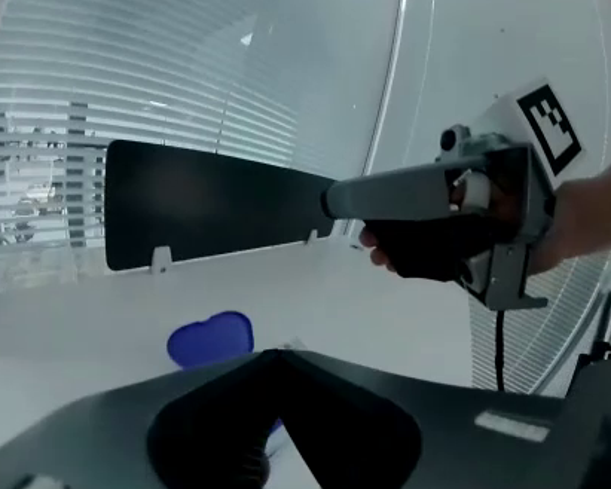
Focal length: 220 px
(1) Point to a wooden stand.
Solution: not in view
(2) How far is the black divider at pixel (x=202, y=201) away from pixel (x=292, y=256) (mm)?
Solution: approx. 312 millimetres
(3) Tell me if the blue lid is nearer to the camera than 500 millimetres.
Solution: yes
